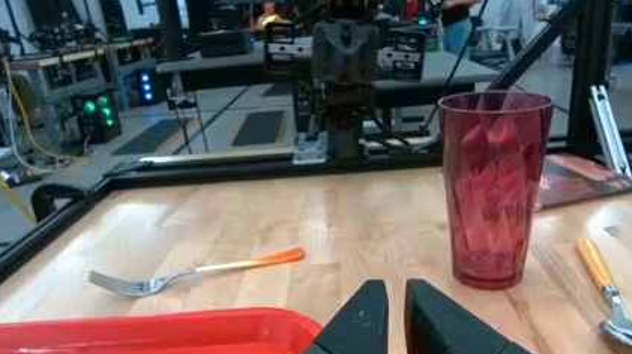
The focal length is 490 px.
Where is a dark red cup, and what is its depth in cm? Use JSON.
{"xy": [494, 122], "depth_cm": 36.8}
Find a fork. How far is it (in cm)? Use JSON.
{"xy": [134, 288], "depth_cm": 47.2}
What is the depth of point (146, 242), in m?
0.587
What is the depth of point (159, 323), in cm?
38.5
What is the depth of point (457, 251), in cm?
44.0
